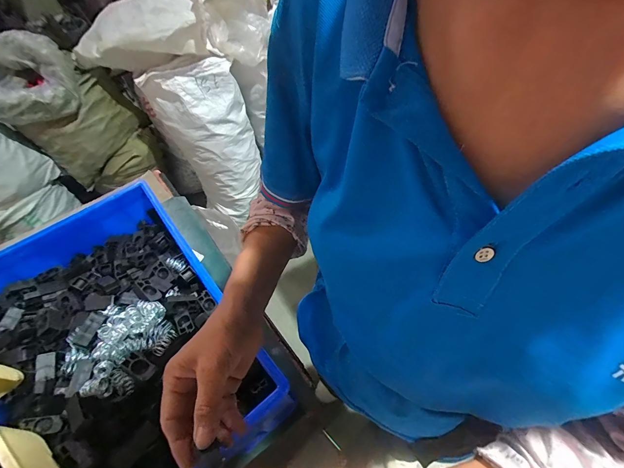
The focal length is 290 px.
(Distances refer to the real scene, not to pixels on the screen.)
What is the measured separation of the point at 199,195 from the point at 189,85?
1.060m

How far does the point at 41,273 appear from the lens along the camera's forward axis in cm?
51.8

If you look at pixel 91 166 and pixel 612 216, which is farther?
pixel 91 166

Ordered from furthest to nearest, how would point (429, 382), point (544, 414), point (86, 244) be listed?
1. point (86, 244)
2. point (429, 382)
3. point (544, 414)

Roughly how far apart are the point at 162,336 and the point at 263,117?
145.4 centimetres

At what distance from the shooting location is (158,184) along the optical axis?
864 millimetres

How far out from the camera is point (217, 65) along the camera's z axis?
117.9cm

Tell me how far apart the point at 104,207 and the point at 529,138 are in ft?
2.101

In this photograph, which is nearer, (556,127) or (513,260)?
(556,127)

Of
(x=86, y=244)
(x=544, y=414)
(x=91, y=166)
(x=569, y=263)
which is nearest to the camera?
(x=569, y=263)

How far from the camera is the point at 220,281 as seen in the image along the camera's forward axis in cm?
61.9

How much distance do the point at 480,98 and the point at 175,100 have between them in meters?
1.435

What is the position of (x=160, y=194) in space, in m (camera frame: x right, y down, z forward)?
(-0.445, -0.115, 0.865)

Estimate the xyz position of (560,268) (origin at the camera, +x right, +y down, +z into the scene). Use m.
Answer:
(0.121, 0.017, 0.142)

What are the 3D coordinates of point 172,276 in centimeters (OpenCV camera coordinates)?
(-22.4, 6.8, 47.2)

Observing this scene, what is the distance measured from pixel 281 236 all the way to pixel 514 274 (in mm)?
245

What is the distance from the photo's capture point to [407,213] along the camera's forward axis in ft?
0.596

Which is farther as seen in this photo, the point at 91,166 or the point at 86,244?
the point at 91,166

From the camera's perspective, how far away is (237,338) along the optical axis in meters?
0.274

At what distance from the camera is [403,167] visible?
17.2 cm

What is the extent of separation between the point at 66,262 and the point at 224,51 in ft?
3.200

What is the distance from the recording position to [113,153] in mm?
1669

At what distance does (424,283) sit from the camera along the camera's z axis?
7.35 inches
